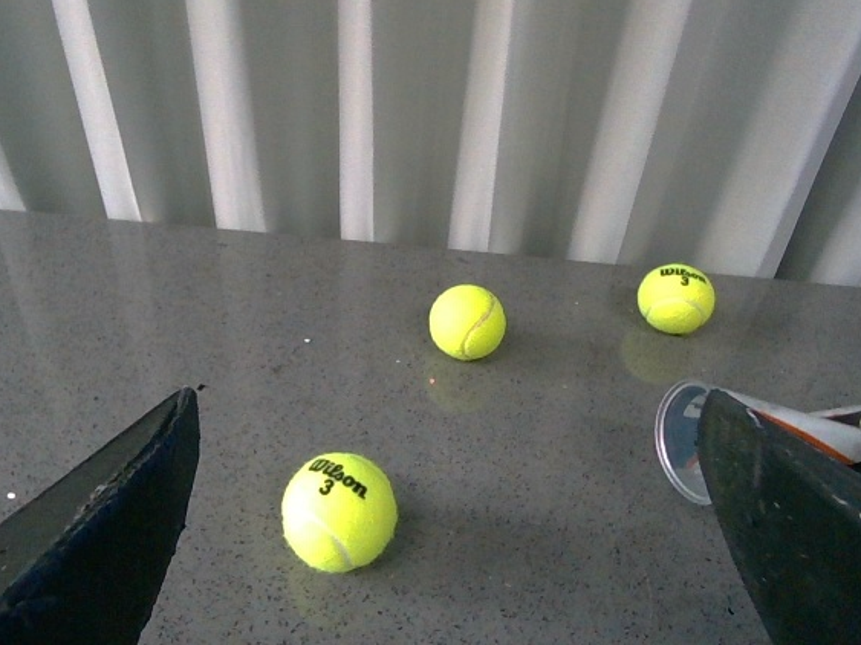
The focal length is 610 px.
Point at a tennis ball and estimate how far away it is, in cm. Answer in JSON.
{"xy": [338, 500], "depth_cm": 34.1}
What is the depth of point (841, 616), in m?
0.072
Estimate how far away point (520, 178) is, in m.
0.682
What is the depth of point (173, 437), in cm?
8.8
